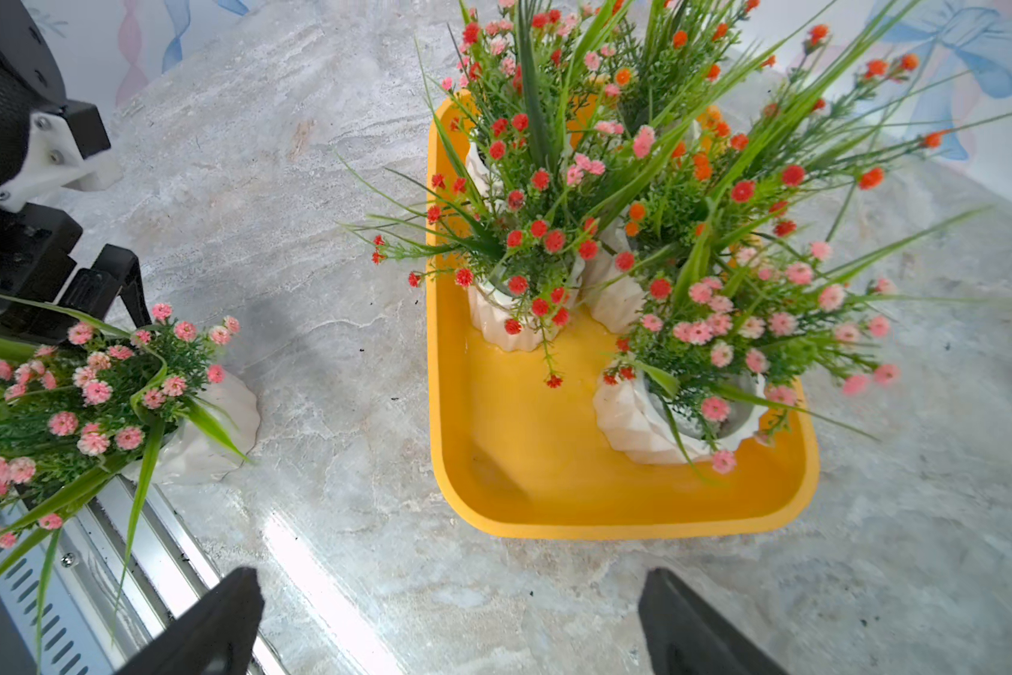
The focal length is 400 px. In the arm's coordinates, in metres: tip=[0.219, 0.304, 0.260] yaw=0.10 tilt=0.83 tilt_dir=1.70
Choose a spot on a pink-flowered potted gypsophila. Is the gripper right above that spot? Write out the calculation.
Pink-flowered potted gypsophila: at (35, 421)
Where the gripper would land: (466, 544)
Error right in the picture ≈ -0.237 m
Error up in the picture ≈ 0.062 m
Picture right, in the arm's axes = (cos(yaw), sin(yaw)) = (cos(0.10), sin(0.10)) = (0.995, 0.100)
Picture up, in the arm's axes = (-sin(yaw), cos(yaw)) = (-0.100, 0.995)
Move = error right × picture right + error up × picture up = -0.237 × (0.995, 0.100) + 0.062 × (-0.100, 0.995) = (-0.242, 0.038) m
New position = tip + move = (0.219, 0.304) + (-0.242, 0.038) = (-0.023, 0.342) m
Distance to move = √((-0.242)² + 0.038²) = 0.245 m
Lined up (within 0.02 m)? 0.245 ≥ 0.02, so no
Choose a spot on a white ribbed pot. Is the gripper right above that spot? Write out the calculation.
White ribbed pot: at (630, 415)
Where the gripper would land: (466, 544)
Error right in the picture ≈ 0.119 m
Error up in the picture ≈ 0.084 m
Picture right, in the arm's axes = (cos(yaw), sin(yaw)) = (cos(0.10), sin(0.10)) = (0.995, 0.100)
Picture up, in the arm's axes = (-sin(yaw), cos(yaw)) = (-0.100, 0.995)
Move = error right × picture right + error up × picture up = 0.119 × (0.995, 0.100) + 0.084 × (-0.100, 0.995) = (0.110, 0.095) m
New position = tip + move = (0.219, 0.304) + (0.110, 0.095) = (0.329, 0.399) m
Distance to move = √(0.110² + 0.095²) = 0.145 m
Lined up (within 0.02 m)? 0.145 ≥ 0.02, so no
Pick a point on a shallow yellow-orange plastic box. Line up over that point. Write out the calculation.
Shallow yellow-orange plastic box: at (530, 473)
Where the gripper would land: (466, 544)
Error right in the picture ≈ 0.055 m
Error up in the picture ≈ 0.053 m
Picture right, in the arm's axes = (cos(yaw), sin(yaw)) = (cos(0.10), sin(0.10)) = (0.995, 0.100)
Picture up, in the arm's axes = (-sin(yaw), cos(yaw)) = (-0.100, 0.995)
Move = error right × picture right + error up × picture up = 0.055 × (0.995, 0.100) + 0.053 × (-0.100, 0.995) = (0.049, 0.058) m
New position = tip + move = (0.219, 0.304) + (0.049, 0.058) = (0.268, 0.362) m
Distance to move = √(0.049² + 0.058²) = 0.076 m
Lined up already (within 0.02 m)? 0.076 ≥ 0.02, so no
